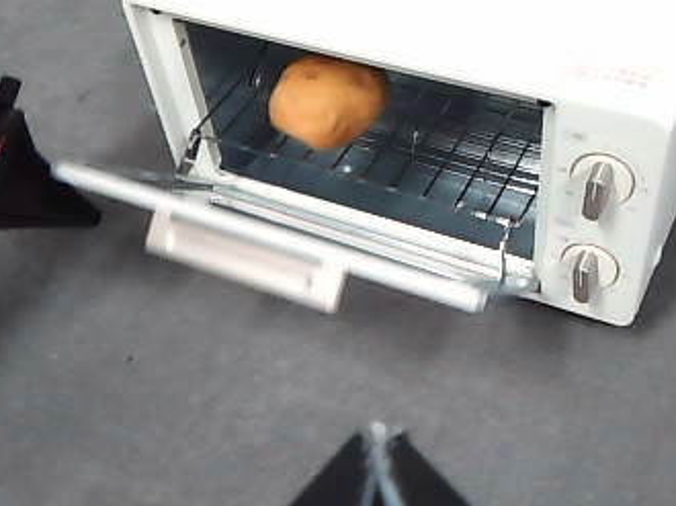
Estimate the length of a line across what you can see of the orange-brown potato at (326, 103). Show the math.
True size ≈ 6.9 cm
Edge pixels: (274, 90), (378, 116)
Size in the image = √((378 − 274)² + (116 − 90)²) = 107 px
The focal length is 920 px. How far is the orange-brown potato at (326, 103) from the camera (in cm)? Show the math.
Distance from the camera = focal length × true size ÷ size in the image = 920 × 6.9 ÷ 107 = 59.3 cm
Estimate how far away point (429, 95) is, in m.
0.728
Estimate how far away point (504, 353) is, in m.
0.644
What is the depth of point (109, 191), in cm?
61.4
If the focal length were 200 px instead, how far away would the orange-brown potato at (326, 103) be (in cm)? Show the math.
Distance from the camera = focal length × true size ÷ size in the image = 200 × 6.9 ÷ 107 = 12.9 cm
